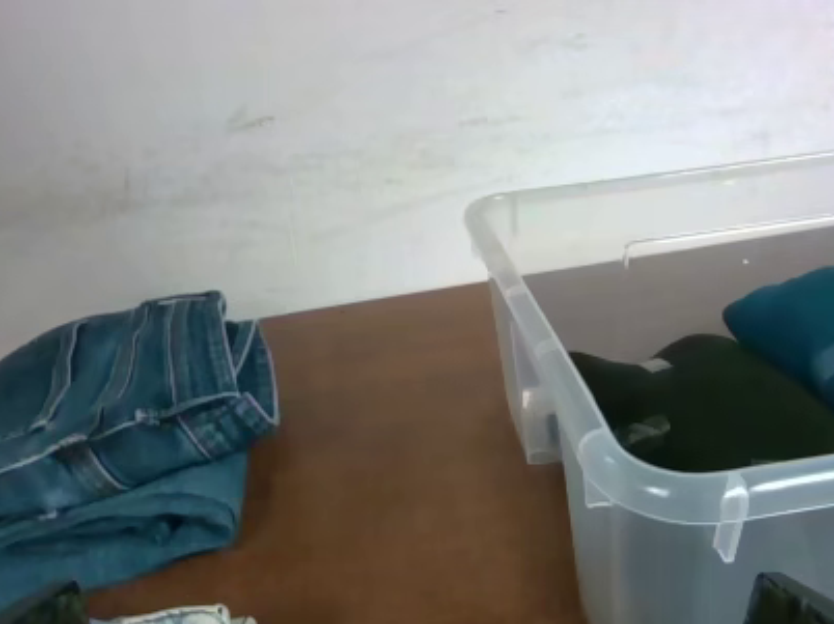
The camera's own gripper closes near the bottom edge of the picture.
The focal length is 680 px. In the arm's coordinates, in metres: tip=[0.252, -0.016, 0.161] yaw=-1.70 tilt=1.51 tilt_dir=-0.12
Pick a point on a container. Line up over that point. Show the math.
Container: pixel (733, 498)
Spot straight below the gripper: below the picture
Gap right in the picture: about 0.073 m
Gap up in the picture: about 0.063 m
Picture right, in the arm's axes = (cos(yaw), sin(yaw)) = (cos(-1.70), sin(-1.70)) = (-0.129, -0.992)
Picture up, in the arm's axes = (-sin(yaw), cos(yaw)) = (0.992, -0.129)
Move = gap right * picture right + gap up * picture up = 0.073 * (-0.129, -0.992) + 0.063 * (0.992, -0.129) = (0.053, -0.081) m
Goal = tip + move = (0.252, -0.016) + (0.053, -0.081) = (0.305, -0.097) m
Length of the move = sqrt(0.053^2 + (-0.081)^2) = 0.097 m
Lined up to begin with (within 0.02 m)? 0.097 >= 0.02, so no
